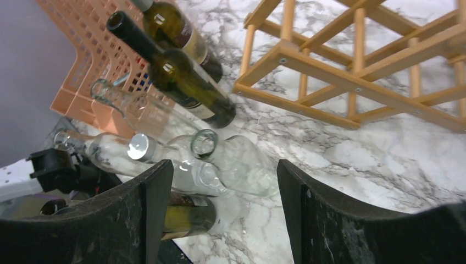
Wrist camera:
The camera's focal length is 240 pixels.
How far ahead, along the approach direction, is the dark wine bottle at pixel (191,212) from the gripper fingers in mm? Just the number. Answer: 70
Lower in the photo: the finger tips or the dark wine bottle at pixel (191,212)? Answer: The dark wine bottle at pixel (191,212)
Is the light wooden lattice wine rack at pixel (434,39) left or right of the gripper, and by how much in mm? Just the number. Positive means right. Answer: +179
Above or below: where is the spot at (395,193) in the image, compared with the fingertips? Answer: Below
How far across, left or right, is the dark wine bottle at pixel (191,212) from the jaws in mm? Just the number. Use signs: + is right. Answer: -64
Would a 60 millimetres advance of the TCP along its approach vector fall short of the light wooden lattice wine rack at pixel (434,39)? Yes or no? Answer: Yes
